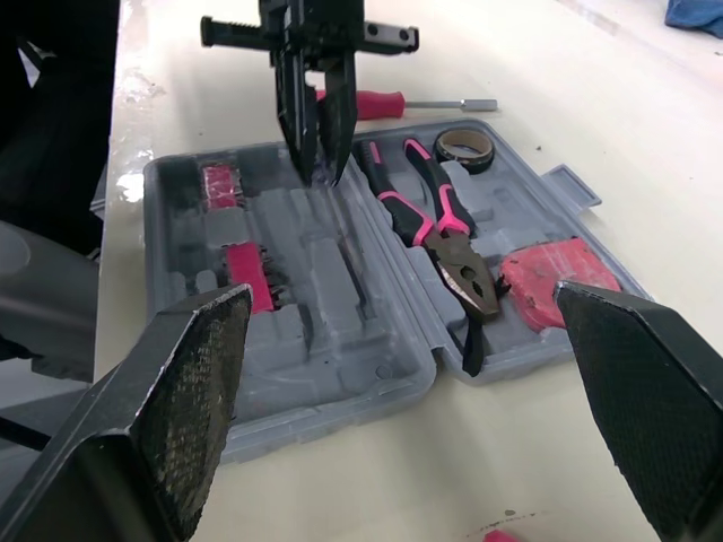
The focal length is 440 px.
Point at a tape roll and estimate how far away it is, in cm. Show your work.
Location: (465, 146)
Endpoints: (438, 136), (493, 159)
Apparent size = √((493 − 438)² + (159 − 136)²) = 60 px
Real size ≈ 4.3 cm
Depth = focal length × real size / apparent size = 440 × 4.3 / 60 = 31.5 cm
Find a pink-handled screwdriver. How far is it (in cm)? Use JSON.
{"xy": [377, 105], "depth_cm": 35.3}
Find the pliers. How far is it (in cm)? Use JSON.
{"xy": [461, 264], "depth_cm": 24.0}
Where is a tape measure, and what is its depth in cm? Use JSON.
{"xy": [559, 272], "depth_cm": 23.8}
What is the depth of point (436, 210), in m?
0.27
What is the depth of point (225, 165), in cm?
28.8
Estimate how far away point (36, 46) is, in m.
0.81
